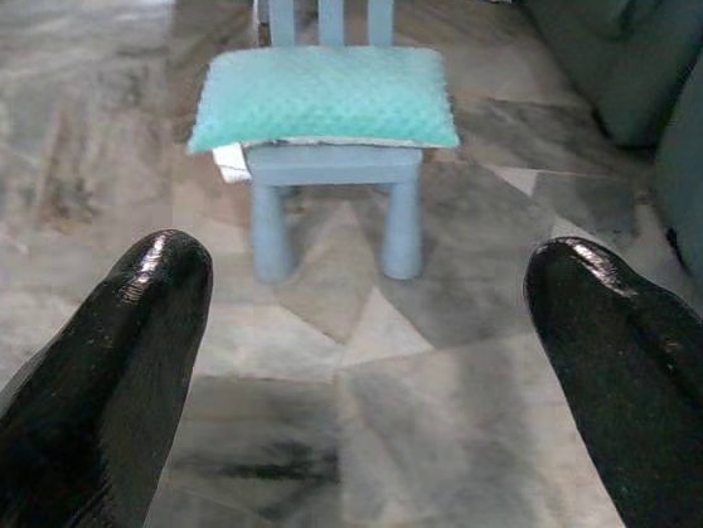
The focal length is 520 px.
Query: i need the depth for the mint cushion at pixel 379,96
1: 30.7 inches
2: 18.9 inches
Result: 1
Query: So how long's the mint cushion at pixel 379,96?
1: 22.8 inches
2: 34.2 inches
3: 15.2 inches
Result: 3
